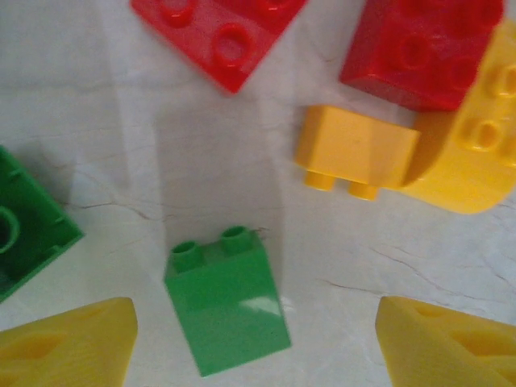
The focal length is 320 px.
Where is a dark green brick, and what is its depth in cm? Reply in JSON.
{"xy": [25, 226], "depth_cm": 8.6}
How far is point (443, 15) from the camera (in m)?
0.082
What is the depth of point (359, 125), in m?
0.090
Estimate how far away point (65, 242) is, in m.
0.088
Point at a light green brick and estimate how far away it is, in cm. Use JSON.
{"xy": [228, 299], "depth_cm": 9.6}
